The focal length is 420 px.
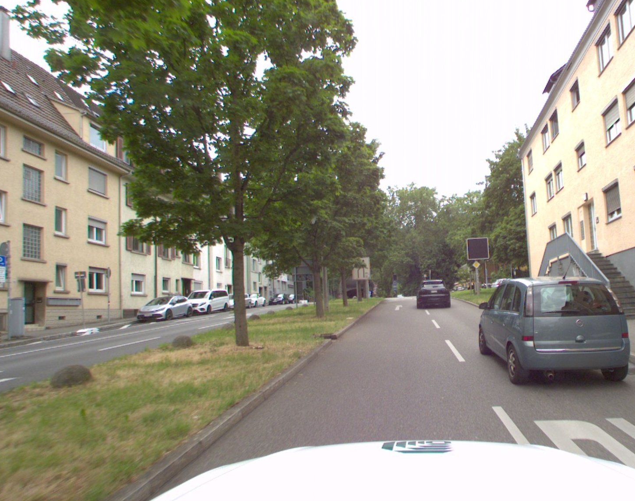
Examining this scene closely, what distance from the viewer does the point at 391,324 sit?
1543 centimetres

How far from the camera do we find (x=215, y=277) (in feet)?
151

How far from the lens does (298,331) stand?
12660 millimetres

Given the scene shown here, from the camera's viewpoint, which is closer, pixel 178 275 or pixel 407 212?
pixel 178 275

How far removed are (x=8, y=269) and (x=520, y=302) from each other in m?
20.8

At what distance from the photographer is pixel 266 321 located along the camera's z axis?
18.3 m

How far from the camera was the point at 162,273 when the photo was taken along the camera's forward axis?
117 feet

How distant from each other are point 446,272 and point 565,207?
47.5 metres

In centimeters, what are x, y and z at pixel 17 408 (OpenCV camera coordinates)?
(-359, 197, 613)

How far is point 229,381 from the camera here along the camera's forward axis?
21.6ft

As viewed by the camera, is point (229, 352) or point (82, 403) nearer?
point (82, 403)

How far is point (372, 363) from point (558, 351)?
12.7 feet

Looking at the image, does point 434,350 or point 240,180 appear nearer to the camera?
point 434,350

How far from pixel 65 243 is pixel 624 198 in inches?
1085

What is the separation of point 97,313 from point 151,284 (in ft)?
19.6

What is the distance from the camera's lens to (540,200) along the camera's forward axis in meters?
23.4

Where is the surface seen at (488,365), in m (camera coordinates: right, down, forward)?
(3.08, 2.03, 7.05)

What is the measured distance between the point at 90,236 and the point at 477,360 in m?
27.4

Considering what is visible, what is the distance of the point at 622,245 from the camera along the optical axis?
1313 centimetres

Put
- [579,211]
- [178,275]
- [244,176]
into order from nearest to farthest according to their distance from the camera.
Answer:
[244,176] < [579,211] < [178,275]

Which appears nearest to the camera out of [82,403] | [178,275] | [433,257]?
[82,403]

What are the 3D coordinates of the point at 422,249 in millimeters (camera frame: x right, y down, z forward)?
(19697, -287, 76106)

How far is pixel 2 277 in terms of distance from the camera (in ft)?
65.6
